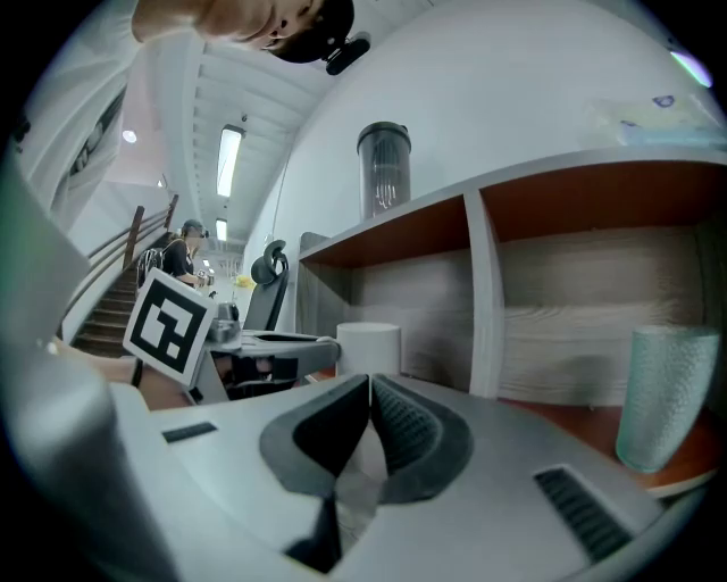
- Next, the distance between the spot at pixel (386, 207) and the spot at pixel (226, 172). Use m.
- Roughly 2.18 m
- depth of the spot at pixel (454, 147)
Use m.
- Roughly 0.23 m
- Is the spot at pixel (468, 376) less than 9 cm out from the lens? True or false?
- False
